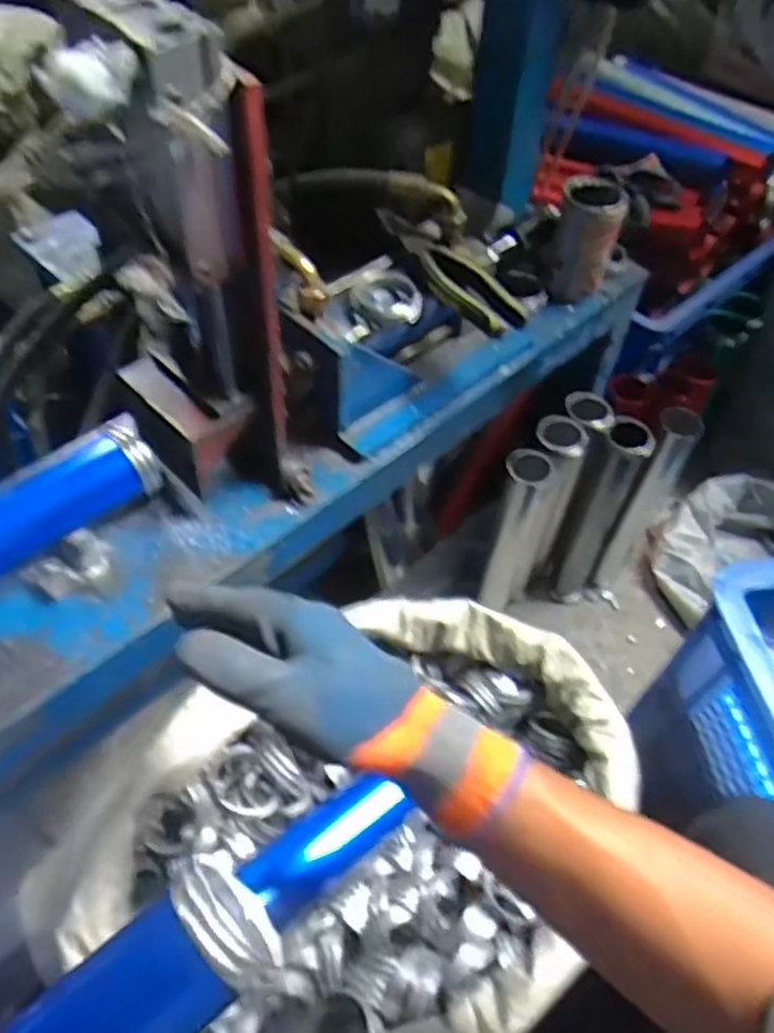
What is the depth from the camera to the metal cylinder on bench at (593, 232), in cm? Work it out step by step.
Edges: (593, 175), (571, 304)
Real size across the line of sight ≈ 13.8 cm
Apparent size = sqrt((593 - 571)^2 + (304 - 175)^2) = 131 px
Focal length ≈ 720 px
Distance = focal length * real size / apparent size = 720 * 13.8 / 131 = 75.8 cm
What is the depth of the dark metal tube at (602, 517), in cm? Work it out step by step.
Edges: (638, 421), (554, 598)
Real size across the line of sight ≈ 26.9 cm
Apparent size = sqrt((638 - 554)^2 + (598 - 421)^2) = 196 px
Distance = focal length * real size / apparent size = 720 * 26.9 / 196 = 98.8 cm
